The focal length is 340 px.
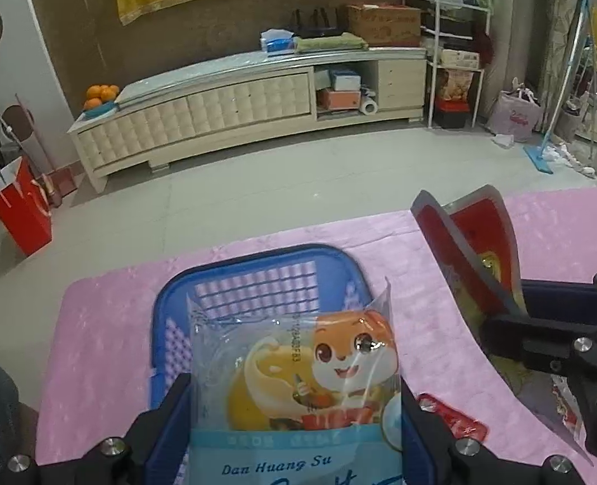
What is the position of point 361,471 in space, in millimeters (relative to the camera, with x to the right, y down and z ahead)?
(20, 67, 84)

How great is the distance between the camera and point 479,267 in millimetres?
136

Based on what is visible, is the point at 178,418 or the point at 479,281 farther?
the point at 479,281

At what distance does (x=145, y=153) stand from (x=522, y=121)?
1.957 m

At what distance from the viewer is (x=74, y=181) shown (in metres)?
1.644

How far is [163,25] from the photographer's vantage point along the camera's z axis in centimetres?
138.0

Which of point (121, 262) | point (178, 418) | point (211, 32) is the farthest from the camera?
point (211, 32)

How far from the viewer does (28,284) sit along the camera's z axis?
112.4 cm

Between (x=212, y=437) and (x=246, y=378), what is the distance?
23mm

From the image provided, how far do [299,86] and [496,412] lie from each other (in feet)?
4.872

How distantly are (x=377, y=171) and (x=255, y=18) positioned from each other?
101.4cm

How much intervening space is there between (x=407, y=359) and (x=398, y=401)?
284 millimetres

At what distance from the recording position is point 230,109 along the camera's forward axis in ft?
4.784

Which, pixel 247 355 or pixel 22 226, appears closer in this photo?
pixel 247 355

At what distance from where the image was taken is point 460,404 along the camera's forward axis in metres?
0.304

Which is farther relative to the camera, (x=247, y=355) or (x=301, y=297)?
(x=301, y=297)

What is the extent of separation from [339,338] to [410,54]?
1.726 metres

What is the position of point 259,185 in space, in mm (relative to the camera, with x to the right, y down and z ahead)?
(-159, -233, 1382)

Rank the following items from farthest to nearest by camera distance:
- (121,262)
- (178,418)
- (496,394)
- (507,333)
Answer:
(121,262) > (496,394) > (507,333) > (178,418)

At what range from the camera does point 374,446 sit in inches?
3.44

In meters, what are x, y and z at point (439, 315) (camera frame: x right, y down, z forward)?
(0.173, 0.086, 0.387)

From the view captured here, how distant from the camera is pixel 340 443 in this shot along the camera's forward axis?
3.48 inches

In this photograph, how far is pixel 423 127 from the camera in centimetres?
168.4
